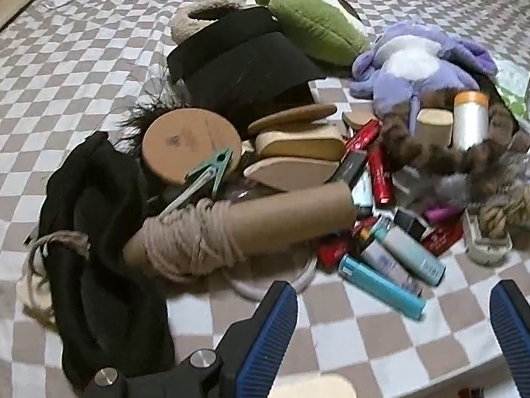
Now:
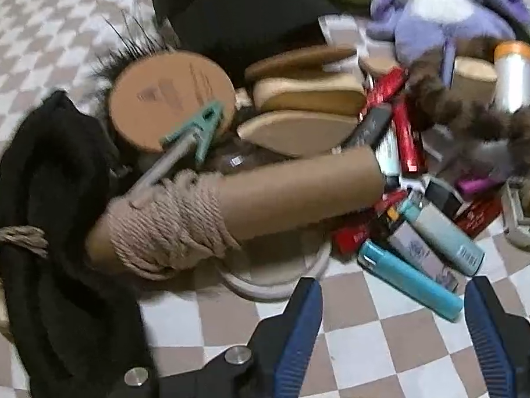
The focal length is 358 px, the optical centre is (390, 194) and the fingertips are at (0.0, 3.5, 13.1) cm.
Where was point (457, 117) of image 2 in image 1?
[418, 157]
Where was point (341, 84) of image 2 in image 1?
[325, 134]
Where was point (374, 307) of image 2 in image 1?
[351, 308]
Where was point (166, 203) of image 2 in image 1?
[189, 222]
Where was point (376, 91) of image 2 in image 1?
[354, 140]
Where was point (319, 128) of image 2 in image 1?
[307, 170]
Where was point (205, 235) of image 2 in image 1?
[219, 247]
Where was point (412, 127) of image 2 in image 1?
[384, 168]
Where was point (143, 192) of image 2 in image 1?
[172, 213]
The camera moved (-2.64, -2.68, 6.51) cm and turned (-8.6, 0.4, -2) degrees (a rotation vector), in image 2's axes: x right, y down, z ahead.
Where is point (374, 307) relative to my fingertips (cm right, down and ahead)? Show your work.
In image 1: (351, 308)
Lens distortion: small
With the camera's turn undone = (351, 308) rotated by (8.6, -0.4, 2) degrees = (347, 250)
Parallax in y = 250 - 307 = -57 px
Pixels from centre = 250 - 194 = 56 px
Depth = (focal length * move down - pixels from centre * move ahead) / parallax = (358 * (-2.68) - 56 * 6.51) / (-57) = (-959.44 - 364.56) / (-57) = -1324 / (-57) = 23.2 cm
Right of the camera ~ -1.1 cm
Down from the camera ~ 7.5 cm
Offset = (right, down, depth) - fingertips = (-1.1, 7.5, 23.2) - (0.0, 3.5, 13.1) = (-1.1, 4.0, 10.1) cm
Between the fingers? no
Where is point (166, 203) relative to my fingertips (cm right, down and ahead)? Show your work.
In image 1: (189, 222)
Lens distortion: significant, but it mostly cancels in the depth
With the camera's turn undone = (189, 222) rotated by (8.6, -0.4, 2) degrees = (186, 161)
Parallax in y = 161 - 203 = -42 px
Pixels from centre = 161 - 194 = -33 px
Depth = (focal length * move down - pixels from centre * move ahead) / parallax = (358 * (-2.68) - (-33) * 6.51) / (-42) = (-959.44 - (-214.83)) / (-42) = -744.61 / (-42) = 17.7 cm
Right of the camera ~ -12.9 cm
Down from the camera ~ 0.5 cm
Offset = (right, down, depth) - fingertips = (-12.9, 0.5, 17.7) - (0.0, 3.5, 13.1) = (-12.9, -3.0, 4.6) cm
Between the fingers? no
